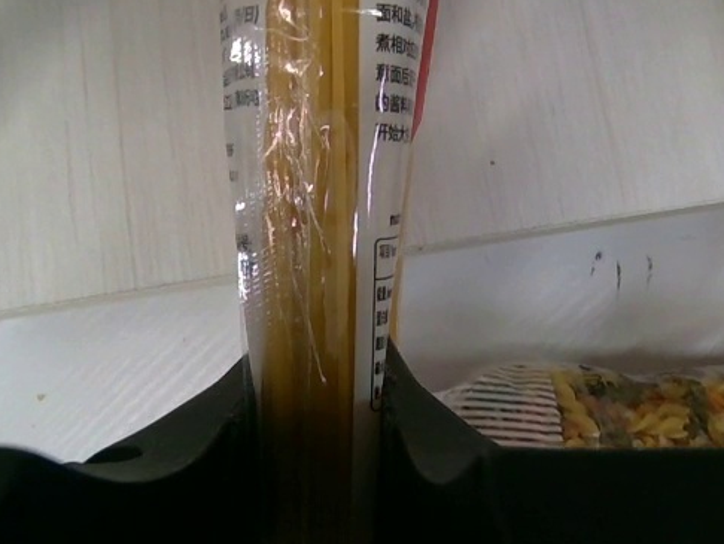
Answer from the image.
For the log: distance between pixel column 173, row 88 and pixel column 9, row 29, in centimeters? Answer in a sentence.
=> My estimate is 5.8 centimetres.
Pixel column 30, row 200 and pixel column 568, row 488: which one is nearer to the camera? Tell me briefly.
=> Should be pixel column 568, row 488.
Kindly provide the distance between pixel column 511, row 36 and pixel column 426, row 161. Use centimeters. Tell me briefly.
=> Best guess: 5.0 centimetres.
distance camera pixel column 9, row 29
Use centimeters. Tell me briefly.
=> Close to 18.4 centimetres.
